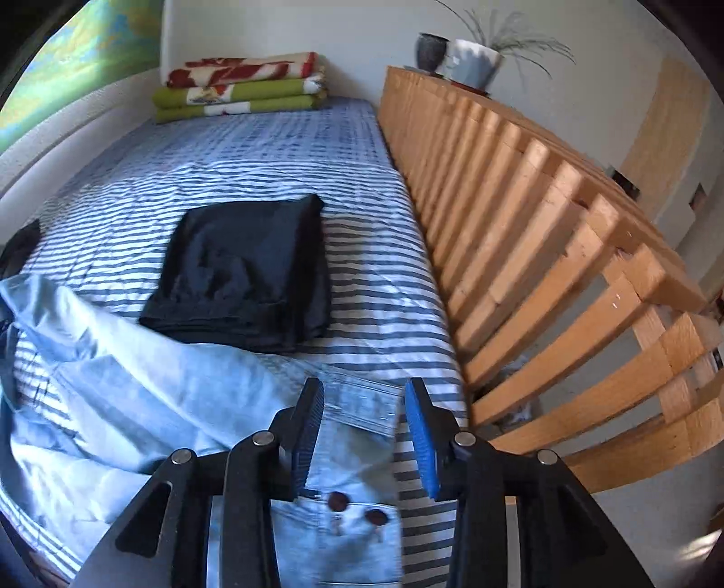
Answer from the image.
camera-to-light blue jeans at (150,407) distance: 21.2 cm
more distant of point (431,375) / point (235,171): point (235,171)
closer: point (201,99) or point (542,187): point (542,187)
